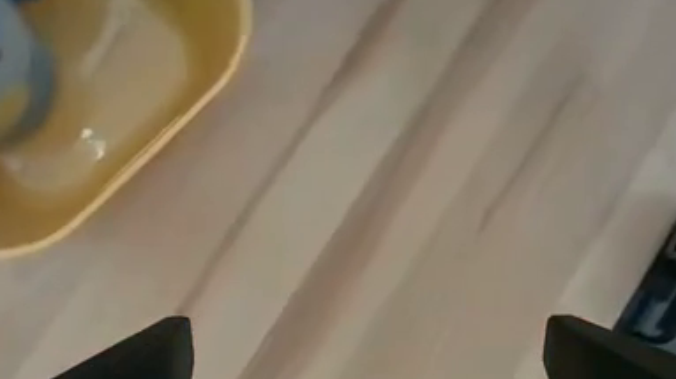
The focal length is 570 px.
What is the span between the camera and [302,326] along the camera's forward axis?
0.990ft

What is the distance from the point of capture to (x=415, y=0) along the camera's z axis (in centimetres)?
32.0

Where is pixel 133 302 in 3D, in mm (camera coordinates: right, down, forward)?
(-103, 57, 278)

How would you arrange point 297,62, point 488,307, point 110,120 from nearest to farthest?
point 110,120
point 297,62
point 488,307

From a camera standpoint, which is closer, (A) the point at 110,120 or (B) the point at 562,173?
(A) the point at 110,120

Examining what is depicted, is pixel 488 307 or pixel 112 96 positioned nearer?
pixel 112 96

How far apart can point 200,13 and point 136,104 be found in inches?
2.19

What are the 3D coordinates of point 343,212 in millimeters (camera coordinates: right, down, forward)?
(3, 13, 308)

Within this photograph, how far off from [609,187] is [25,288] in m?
0.332

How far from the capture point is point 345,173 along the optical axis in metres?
0.309

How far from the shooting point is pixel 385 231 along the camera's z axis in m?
0.315

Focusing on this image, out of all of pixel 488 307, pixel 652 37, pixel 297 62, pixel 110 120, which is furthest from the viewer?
pixel 652 37

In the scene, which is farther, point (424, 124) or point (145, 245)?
point (424, 124)

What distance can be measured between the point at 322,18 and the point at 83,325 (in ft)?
0.647

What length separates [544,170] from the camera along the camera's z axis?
0.342 m

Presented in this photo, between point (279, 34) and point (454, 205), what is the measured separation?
13.3 centimetres

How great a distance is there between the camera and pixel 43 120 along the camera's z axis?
262mm

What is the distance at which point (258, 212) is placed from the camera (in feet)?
0.971

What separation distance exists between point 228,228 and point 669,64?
0.943 feet

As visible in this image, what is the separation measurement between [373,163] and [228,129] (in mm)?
79

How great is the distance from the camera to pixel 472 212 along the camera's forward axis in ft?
1.081

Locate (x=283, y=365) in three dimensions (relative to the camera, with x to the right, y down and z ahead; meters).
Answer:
(-0.030, 0.095, 0.299)

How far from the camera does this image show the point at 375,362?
31.3 centimetres
